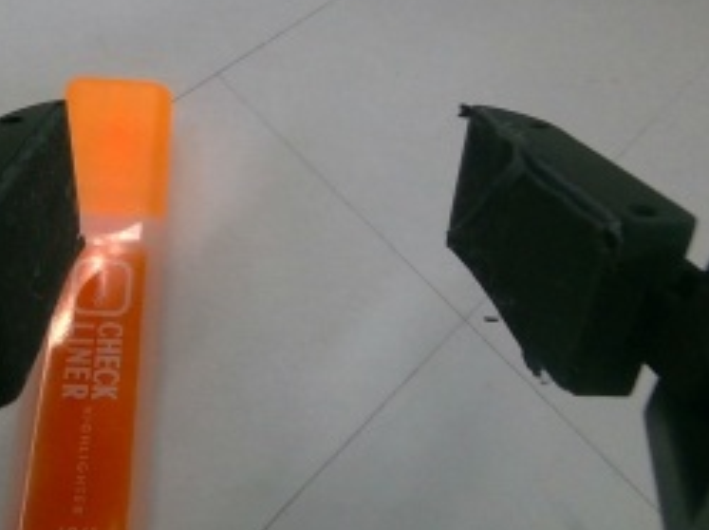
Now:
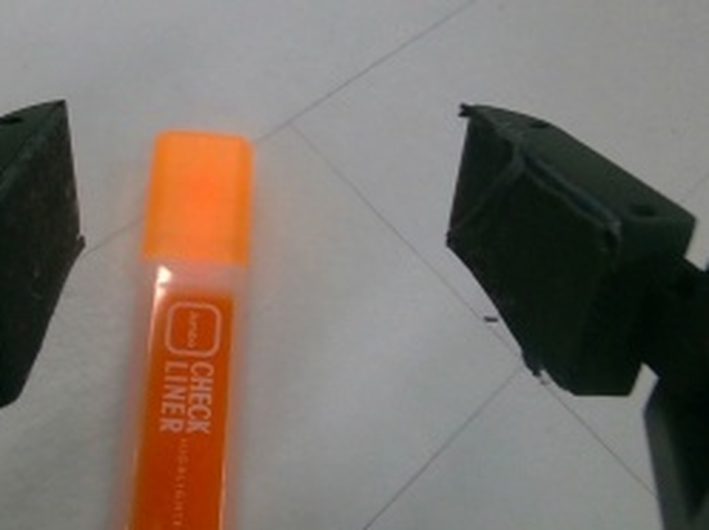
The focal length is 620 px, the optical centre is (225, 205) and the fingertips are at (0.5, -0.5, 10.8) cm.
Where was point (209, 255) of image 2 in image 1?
[121, 208]
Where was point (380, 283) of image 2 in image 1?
[313, 240]
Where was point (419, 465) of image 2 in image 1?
[353, 429]
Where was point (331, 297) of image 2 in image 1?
[260, 255]
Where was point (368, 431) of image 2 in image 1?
[298, 395]
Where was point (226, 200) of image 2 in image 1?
[142, 151]
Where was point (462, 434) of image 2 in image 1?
[399, 395]
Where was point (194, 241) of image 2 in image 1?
[104, 194]
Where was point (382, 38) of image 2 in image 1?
out of view
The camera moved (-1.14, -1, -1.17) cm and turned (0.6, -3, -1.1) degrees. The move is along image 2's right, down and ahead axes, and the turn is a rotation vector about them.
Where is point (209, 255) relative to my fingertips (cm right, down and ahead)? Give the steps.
Match in image 1: (121, 208)
Lens distortion: small
Corrected for the turn = (121, 208) rotated by (-0.6, 3, 1.1) degrees = (154, 213)
Parallax in x = 154 − 209 = -55 px
Pixels from centre = 154 − 225 = -71 px
Depth = (focal length × move right − pixels from centre × move ahead) ÷ parallax = (620 × (-1.14) − (-71) × (-1.17)) ÷ (-55) = (-706.8 − 83.07) ÷ (-55) = -789.87 ÷ (-55) = 14.4 cm
Right of the camera = (x − centre x) × depth ÷ focal length = (209 − 225) × 14.4 ÷ 620 = -0.4 cm
Down from the camera = (y − centre y) × depth ÷ focal length = (255 − 205) × 14.4 ÷ 620 = 1.2 cm
From the fingertips = (right, down, depth) − fingertips = (-0.4, 1.2, 14.4) − (0.5, -0.5, 10.8) = (-0.9, 1.7, 3.6) cm
Between the fingers? no
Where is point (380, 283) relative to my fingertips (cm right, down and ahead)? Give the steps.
Match in image 1: (313, 240)
Lens distortion: small
Corrected for the turn = (313, 240) rotated by (-0.6, 3, 1.1) degrees = (346, 249)
Parallax in x = 346 − 380 = -34 px
Pixels from centre = 346 − 225 = 121 px
Depth = (focal length × move right − pixels from centre × move ahead) ÷ parallax = (620 × (-1.14) − 121 × (-1.17)) ÷ (-34) = (-706.8 − (-141.57)) ÷ (-34) = -565.23 ÷ (-34) = 16.6 cm
Right of the camera = (x − centre x) × depth ÷ focal length = (380 − 225) × 16.6 ÷ 620 = 4.2 cm
Down from the camera = (y − centre y) × depth ÷ focal length = (283 − 205) × 16.6 ÷ 620 = 2.1 cm
From the fingertips = (right, down, depth) − fingertips = (4.2, 2.1, 16.6) − (0.5, -0.5, 10.8) = (3.7, 2.6, 5.8) cm
Between the fingers? no
